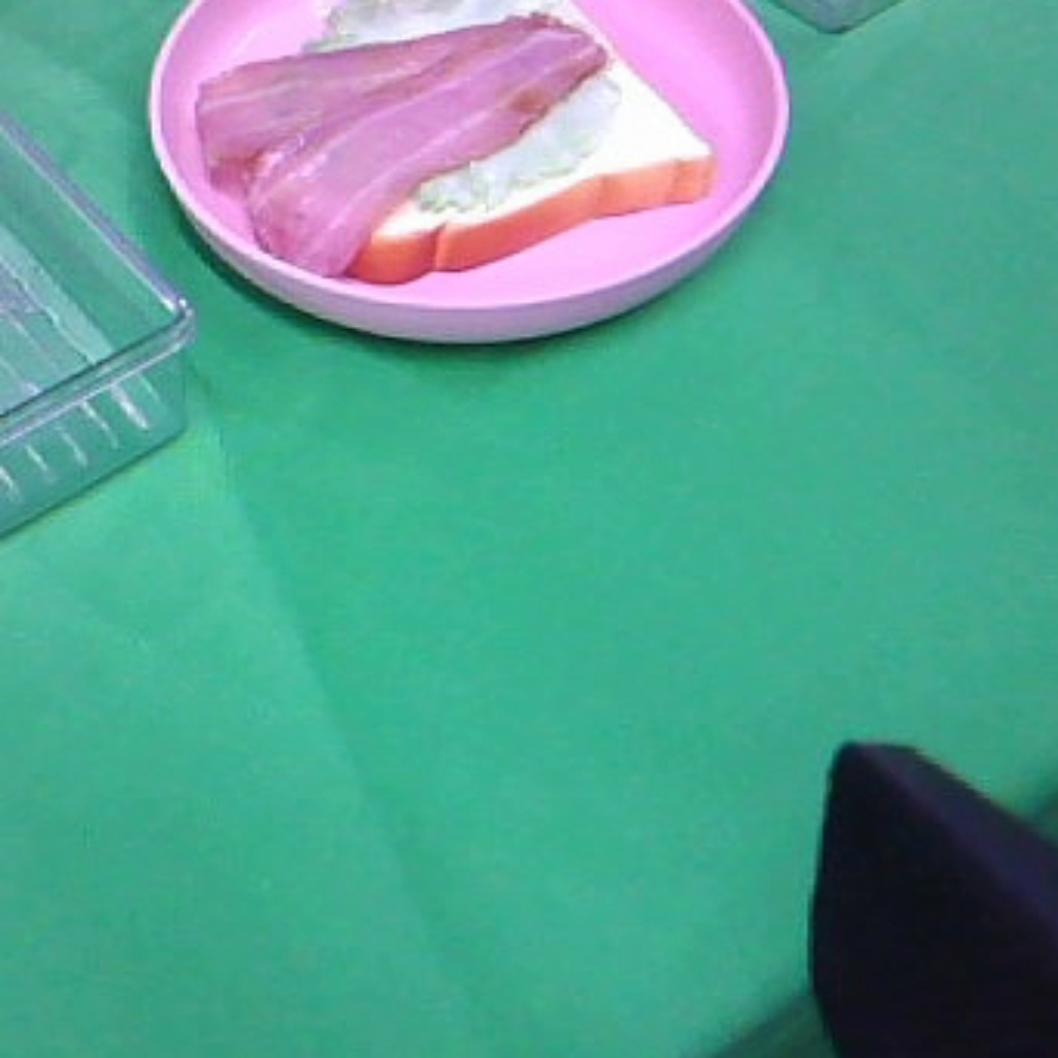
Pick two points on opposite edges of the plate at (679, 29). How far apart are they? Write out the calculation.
Real size ≈ 20.7 cm
Opposite edges: (153, 120), (787, 120)
Apparent size = 787 - 153 = 634 px
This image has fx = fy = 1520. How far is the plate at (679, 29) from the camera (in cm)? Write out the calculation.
Depth = focal length · real size / apparent size = 1520 · 20.7 / 634 = 49.6 cm
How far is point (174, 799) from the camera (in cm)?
38.8
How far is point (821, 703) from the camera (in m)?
0.400
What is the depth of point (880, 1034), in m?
0.109
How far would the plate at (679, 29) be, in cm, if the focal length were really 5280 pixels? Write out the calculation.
Depth = focal length · real size / apparent size = 5280 · 20.7 / 634 = 172.4 cm
